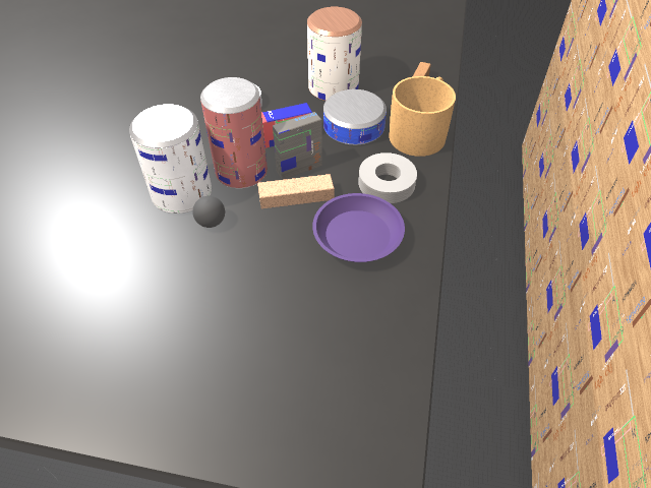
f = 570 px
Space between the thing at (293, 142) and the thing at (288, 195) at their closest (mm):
19
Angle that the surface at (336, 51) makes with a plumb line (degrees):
0
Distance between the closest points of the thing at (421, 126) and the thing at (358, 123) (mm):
7
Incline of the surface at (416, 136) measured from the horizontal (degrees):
89
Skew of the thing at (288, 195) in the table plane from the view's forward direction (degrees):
80
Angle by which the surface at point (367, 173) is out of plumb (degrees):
90
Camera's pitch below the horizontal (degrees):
50
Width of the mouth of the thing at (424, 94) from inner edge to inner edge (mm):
74
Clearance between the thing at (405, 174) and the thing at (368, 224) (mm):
10
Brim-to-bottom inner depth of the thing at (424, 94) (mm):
67
